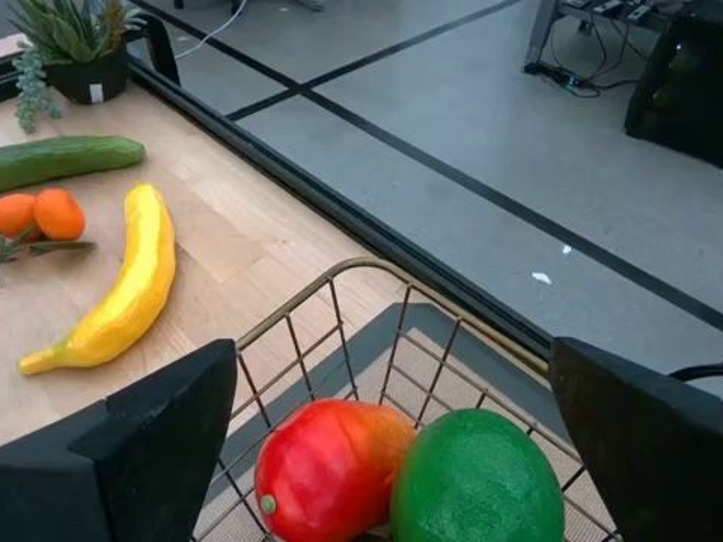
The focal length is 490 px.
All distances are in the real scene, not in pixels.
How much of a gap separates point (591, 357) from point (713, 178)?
2294mm

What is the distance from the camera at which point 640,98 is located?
6.701 feet

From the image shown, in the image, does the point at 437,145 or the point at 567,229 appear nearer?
the point at 567,229

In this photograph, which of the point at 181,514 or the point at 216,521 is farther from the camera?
the point at 216,521

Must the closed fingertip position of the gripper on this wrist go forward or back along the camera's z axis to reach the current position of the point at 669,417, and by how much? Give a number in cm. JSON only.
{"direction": "back", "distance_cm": 3.7}

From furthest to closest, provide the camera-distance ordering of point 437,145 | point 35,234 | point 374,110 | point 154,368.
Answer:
1. point 374,110
2. point 437,145
3. point 35,234
4. point 154,368

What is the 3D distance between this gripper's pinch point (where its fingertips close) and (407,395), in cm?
22.6

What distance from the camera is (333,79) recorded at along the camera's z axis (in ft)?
7.77

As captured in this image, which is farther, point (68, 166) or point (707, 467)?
point (68, 166)

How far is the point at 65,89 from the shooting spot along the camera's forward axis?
1.754 ft

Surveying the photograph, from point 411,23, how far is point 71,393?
9.846ft

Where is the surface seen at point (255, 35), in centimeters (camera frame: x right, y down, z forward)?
(-59.3, -131.2, 268.0)

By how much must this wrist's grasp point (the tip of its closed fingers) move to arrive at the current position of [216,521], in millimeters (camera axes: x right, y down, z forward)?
(-88, 121, 156)

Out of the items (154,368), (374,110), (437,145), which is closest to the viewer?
(154,368)

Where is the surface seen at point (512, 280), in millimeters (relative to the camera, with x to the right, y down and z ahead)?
(470, 31, 1528)

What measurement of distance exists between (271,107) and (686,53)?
5.447 feet

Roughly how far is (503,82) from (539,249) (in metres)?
1.16

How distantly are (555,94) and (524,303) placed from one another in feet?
4.44

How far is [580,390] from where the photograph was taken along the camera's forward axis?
95 millimetres

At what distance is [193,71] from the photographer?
7.844 feet

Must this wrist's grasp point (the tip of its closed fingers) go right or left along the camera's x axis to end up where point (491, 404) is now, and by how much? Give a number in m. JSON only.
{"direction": "right", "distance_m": 0.079}

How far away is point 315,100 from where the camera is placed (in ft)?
7.32

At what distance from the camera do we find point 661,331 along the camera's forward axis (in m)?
1.42

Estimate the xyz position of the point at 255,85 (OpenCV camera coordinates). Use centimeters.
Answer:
(-51.0, -89.1, 230.9)

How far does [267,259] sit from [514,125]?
6.513ft

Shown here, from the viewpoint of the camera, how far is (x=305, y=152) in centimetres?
194.6

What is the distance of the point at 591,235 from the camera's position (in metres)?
1.68
